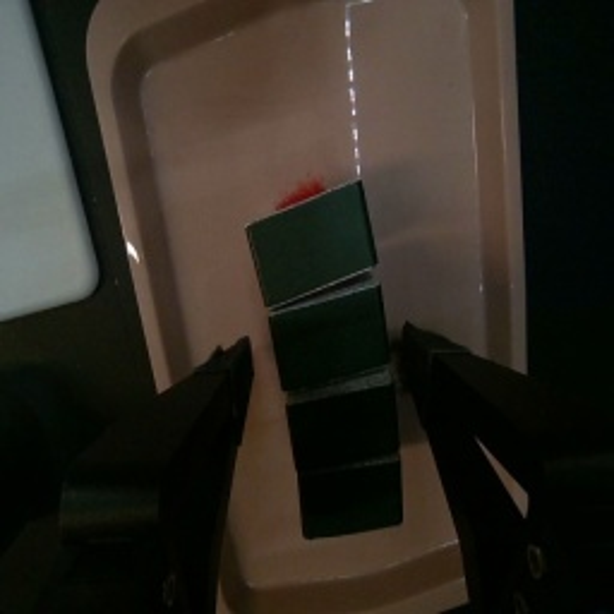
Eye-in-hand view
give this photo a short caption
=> dark green blocks on a tray
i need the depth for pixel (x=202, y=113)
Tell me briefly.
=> 147 millimetres.
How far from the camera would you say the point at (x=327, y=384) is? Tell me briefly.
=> 131 millimetres, roughly.
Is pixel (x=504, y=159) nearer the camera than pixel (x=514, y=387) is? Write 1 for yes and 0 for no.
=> 0
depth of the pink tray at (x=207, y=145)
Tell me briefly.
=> Depth: 150 millimetres.
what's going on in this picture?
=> a black gripper is reaching down around a row of dark, greenish blocks on a pinkish tray, with a bit of red showing behind the block at the far end.
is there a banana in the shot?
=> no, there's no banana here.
